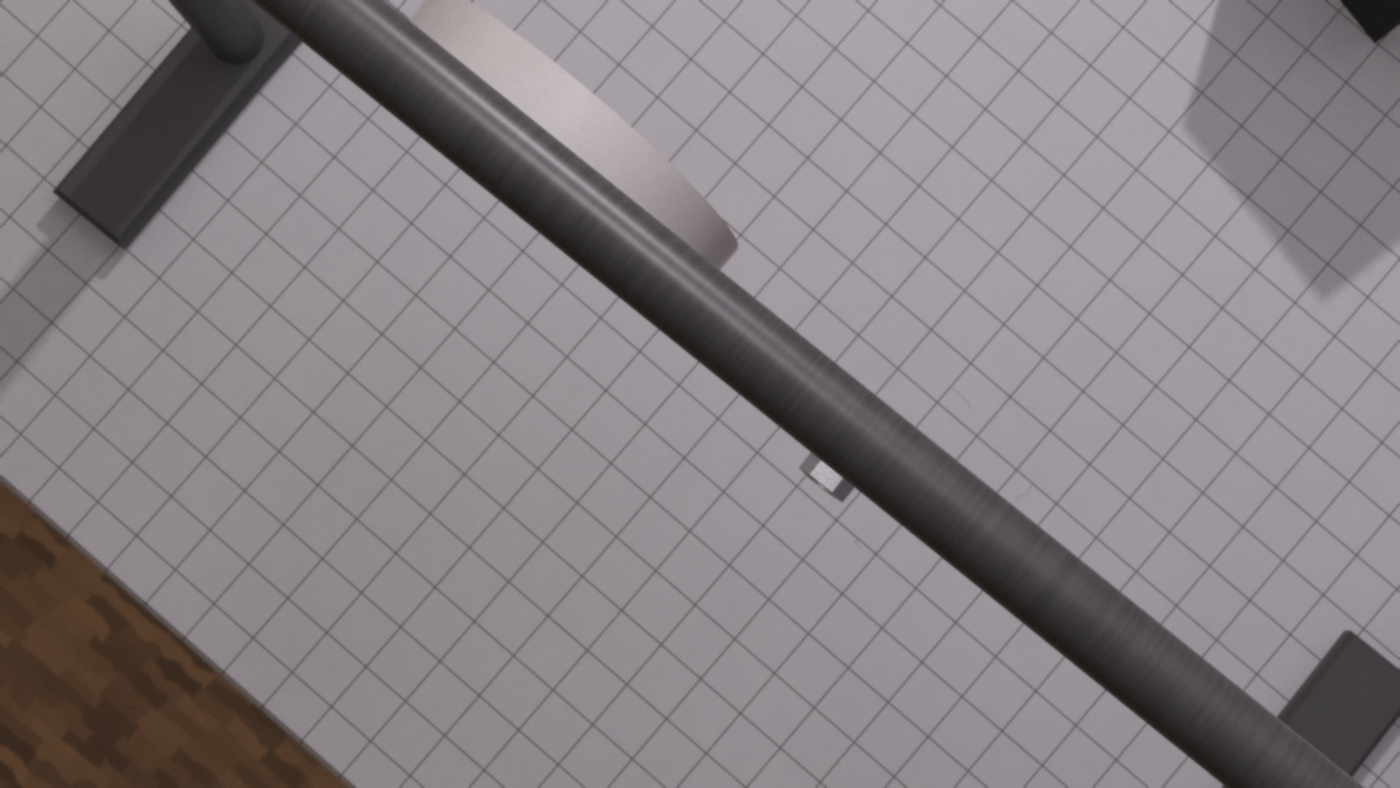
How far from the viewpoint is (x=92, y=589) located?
151.0cm

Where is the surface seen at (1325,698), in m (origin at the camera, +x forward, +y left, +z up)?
(0.820, -0.208, -0.101)

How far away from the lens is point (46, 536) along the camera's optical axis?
4.964ft

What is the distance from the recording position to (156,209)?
84.2 centimetres

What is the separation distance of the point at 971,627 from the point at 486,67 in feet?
1.105

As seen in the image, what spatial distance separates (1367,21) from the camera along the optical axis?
84.4cm

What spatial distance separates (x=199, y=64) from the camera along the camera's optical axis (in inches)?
33.05

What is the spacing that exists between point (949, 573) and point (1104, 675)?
0.296m

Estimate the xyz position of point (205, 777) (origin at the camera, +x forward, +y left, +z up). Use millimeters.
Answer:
(1500, 300, -233)

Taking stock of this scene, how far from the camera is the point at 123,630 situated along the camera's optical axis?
1.508m

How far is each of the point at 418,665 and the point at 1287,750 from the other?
0.372 metres

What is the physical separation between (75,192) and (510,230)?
147mm

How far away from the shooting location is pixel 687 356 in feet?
2.764

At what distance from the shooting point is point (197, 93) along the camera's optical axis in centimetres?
83.9

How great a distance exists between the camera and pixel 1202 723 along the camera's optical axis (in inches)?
21.07

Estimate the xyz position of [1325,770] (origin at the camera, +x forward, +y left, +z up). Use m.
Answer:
(0.536, -0.136, -0.082)

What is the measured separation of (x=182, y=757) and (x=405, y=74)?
1.027 meters

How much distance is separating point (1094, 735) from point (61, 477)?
14.17 inches
